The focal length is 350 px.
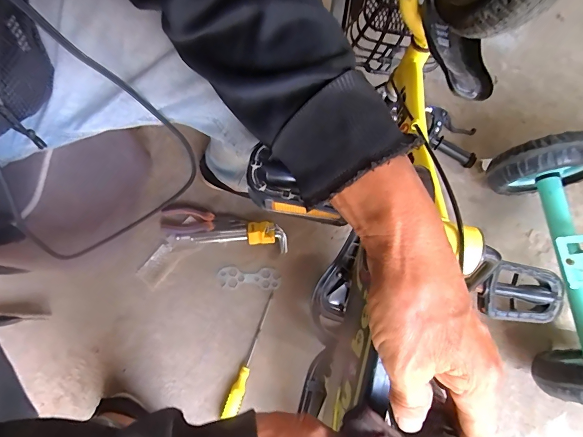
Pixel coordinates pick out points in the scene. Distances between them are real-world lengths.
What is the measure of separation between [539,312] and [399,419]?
269 mm

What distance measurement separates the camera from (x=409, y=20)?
1.528ft

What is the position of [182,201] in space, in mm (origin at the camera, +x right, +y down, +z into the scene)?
(-226, -36, 733)

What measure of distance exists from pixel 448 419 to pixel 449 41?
423 millimetres

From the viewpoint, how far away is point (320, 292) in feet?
2.122

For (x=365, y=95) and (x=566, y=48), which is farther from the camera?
(x=566, y=48)

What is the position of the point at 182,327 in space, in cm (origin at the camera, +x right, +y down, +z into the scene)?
(-20.9, 20.9, 68.1)

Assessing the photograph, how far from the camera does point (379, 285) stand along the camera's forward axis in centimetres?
19.1

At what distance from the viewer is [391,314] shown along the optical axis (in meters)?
0.184

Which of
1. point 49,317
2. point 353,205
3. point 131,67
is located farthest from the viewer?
point 49,317

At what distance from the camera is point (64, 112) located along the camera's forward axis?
37.0cm

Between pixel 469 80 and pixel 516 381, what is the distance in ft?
1.892

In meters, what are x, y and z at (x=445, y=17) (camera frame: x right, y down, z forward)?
(0.176, -0.229, 0.403)

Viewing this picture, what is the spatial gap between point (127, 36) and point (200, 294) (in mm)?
499

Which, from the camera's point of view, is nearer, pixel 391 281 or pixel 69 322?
pixel 391 281

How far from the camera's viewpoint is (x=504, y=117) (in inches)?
32.07

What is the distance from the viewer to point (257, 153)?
0.268 meters

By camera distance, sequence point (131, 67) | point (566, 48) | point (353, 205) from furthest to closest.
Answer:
1. point (566, 48)
2. point (131, 67)
3. point (353, 205)

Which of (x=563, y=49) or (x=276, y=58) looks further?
(x=563, y=49)

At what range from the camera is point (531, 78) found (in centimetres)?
83.7

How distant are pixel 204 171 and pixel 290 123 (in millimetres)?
522

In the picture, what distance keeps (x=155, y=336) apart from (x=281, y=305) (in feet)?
0.805

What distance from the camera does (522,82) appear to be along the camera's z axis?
2.754 feet
